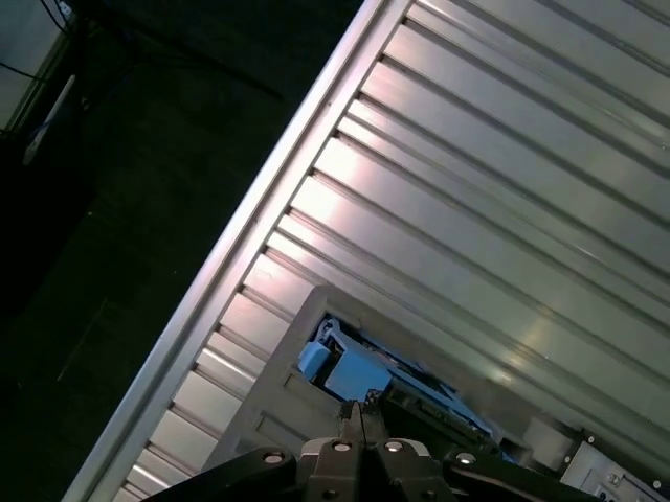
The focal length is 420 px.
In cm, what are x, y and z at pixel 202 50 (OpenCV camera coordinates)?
(-37.9, -59.7, 119.0)

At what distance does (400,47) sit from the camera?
0.366 meters

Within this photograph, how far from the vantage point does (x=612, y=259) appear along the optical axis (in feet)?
1.176

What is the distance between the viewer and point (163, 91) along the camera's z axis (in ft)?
3.862

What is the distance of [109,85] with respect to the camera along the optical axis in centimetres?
113.2

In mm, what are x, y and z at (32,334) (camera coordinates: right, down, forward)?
(-837, 216, 1142)

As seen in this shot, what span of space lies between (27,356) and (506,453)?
128.5 centimetres

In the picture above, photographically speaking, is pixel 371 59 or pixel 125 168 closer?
pixel 371 59

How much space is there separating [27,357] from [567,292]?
1.335m

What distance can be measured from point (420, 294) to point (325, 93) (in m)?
0.195

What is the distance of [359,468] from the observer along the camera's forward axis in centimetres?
10.5

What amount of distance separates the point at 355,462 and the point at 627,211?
368 mm

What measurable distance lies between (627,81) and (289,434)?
421 mm

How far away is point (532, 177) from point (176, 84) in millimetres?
1111

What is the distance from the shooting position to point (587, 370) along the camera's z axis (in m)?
0.357

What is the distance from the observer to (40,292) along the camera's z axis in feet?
3.770

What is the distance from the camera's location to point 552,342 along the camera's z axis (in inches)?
14.08

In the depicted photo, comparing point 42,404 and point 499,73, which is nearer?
point 499,73

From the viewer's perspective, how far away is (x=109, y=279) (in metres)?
1.149

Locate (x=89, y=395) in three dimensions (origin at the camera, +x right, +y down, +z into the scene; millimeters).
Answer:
(-675, 385, 1135)

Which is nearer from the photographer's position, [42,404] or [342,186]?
[342,186]
